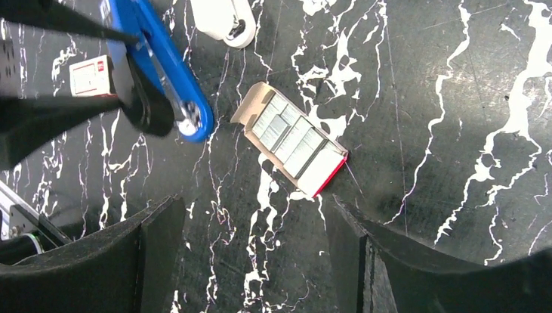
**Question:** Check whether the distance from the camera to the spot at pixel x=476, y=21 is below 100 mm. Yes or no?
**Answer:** no

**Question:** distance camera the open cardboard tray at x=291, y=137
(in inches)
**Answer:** about 9 in

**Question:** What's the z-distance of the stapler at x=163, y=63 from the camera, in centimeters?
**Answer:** about 27 cm

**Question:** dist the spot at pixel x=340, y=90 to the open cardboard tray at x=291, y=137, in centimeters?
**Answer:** about 4 cm

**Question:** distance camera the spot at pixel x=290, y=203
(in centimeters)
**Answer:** about 24 cm

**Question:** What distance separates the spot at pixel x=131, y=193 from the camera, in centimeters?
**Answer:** about 34 cm

